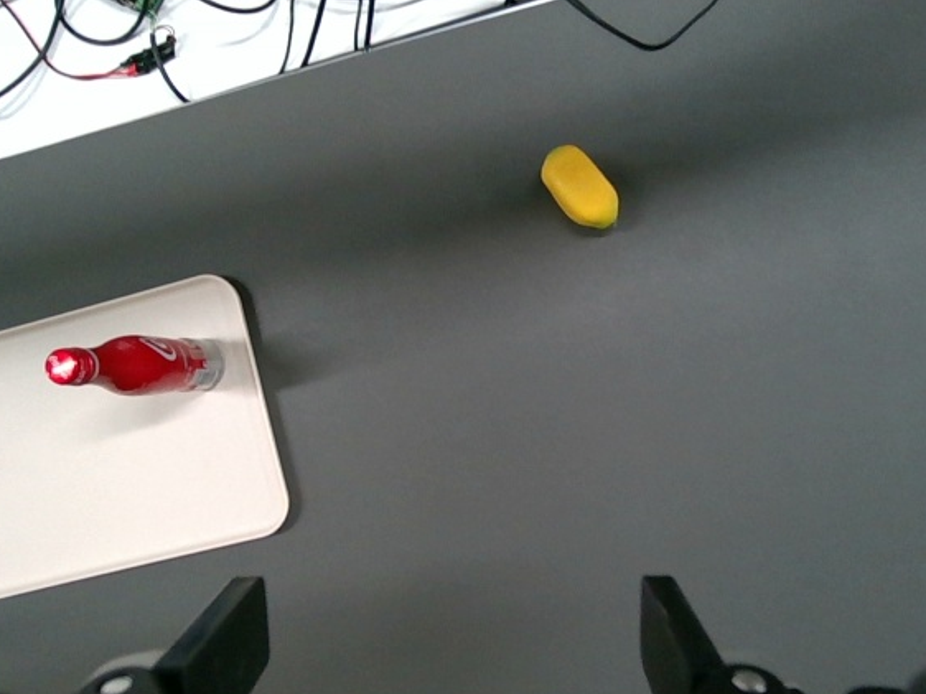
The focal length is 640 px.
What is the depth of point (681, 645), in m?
0.107
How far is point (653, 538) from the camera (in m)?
0.604
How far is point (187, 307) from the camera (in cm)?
64.0
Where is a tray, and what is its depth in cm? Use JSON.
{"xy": [81, 483], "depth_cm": 65.1}
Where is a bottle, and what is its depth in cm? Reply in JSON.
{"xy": [129, 365], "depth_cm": 50.7}
